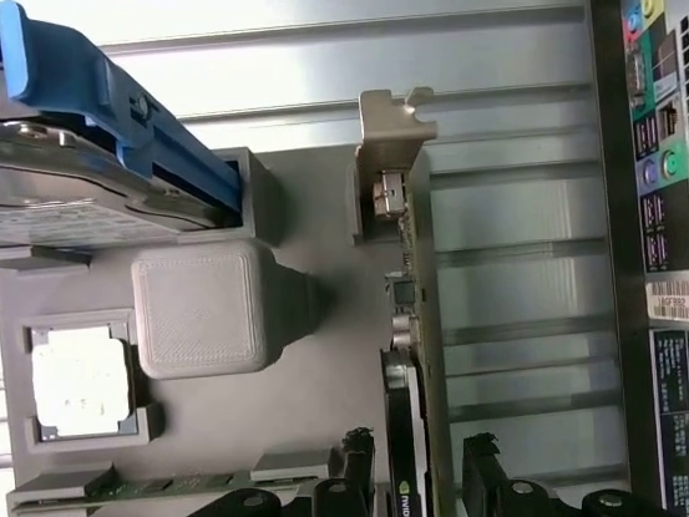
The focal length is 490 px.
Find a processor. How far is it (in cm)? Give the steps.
Location: (80, 384)
Endpoints: (76, 329), (87, 435)
Apparent size = sqrt((87 - 76)^2 + (435 - 329)^2) = 107 px
Physical size ≈ 5.0 cm
Depth = focal length * physical size / apparent size = 490 * 5.0 / 107 = 22.9 cm
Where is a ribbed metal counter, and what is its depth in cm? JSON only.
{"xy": [518, 249], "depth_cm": 24.9}
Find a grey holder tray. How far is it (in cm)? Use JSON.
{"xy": [307, 399], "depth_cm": 24.4}
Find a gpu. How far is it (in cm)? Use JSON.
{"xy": [406, 374], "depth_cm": 17.1}
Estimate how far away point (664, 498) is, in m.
0.237
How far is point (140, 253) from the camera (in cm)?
10.4
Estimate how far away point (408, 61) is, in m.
0.246
